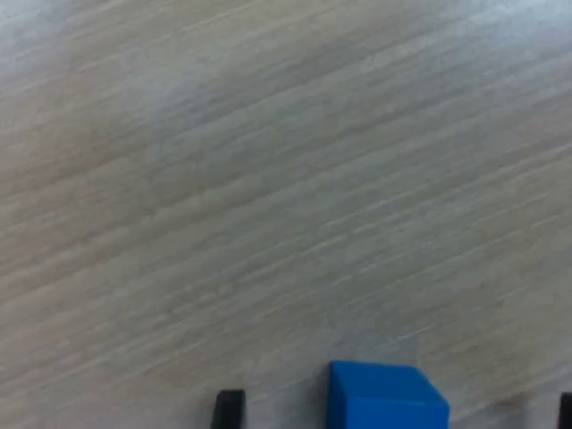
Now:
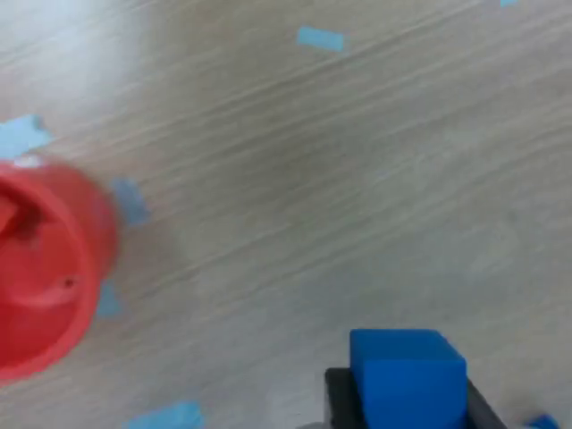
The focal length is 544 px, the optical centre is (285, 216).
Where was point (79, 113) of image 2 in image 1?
out of view
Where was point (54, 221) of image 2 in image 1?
out of view
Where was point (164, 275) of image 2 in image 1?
out of view
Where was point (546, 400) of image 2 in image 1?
out of view
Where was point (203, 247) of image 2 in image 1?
out of view
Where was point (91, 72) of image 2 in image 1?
out of view
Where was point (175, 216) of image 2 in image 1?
out of view
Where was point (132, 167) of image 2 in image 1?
out of view
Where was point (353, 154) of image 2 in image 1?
out of view
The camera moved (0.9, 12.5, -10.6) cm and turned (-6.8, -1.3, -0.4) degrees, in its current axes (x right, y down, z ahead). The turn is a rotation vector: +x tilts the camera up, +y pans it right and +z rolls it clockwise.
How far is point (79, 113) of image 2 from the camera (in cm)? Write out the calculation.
Match in image 1: out of view, so can't triangulate
Depth by eye ≈ 27.0 cm
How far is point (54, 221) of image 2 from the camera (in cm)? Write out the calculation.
Match in image 1: out of view, so can't triangulate
Depth by eye ≈ 27.7 cm
